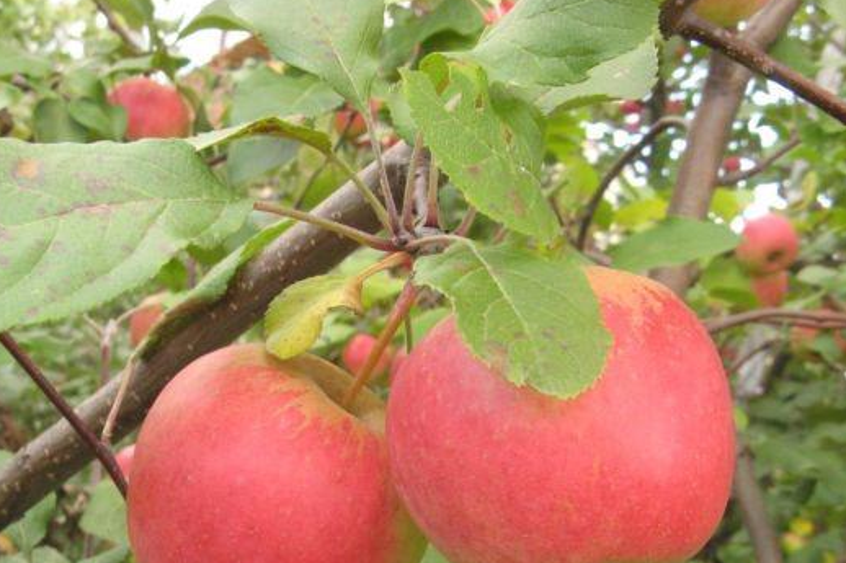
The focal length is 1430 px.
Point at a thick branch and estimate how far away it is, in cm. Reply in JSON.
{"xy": [164, 366], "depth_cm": 38.3}
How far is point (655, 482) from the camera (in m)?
0.306
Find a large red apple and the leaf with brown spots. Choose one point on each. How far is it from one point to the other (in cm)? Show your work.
Large red apple: pixel (570, 454), depth ≈ 30.2 cm
Leaf with brown spots: pixel (12, 226), depth ≈ 27.5 cm
Difference in the image plane ≈ 11.9 cm
Depth difference = 30.2 - 27.5 = 2.7 cm
Distance = sqrt(difference in the image plane^2 + depth difference^2) = sqrt(11.9^2 + 2.7^2) = 12.2 cm
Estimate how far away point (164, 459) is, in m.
0.346
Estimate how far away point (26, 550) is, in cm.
48.3
